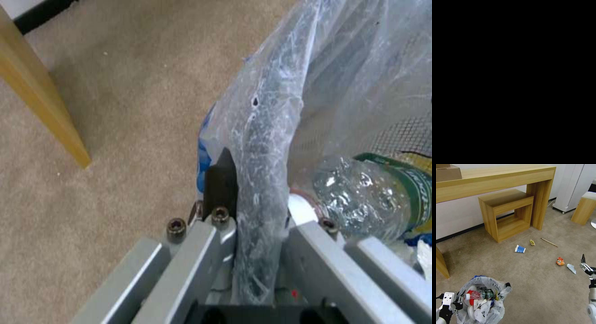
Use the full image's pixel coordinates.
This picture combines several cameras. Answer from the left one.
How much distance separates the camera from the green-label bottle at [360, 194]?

0.146 meters.

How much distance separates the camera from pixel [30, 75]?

0.460 meters.

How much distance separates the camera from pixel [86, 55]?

0.763 meters.

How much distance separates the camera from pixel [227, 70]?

0.659 meters.

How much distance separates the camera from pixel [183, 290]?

0.066 meters.

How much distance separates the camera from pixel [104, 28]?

0.818 meters.

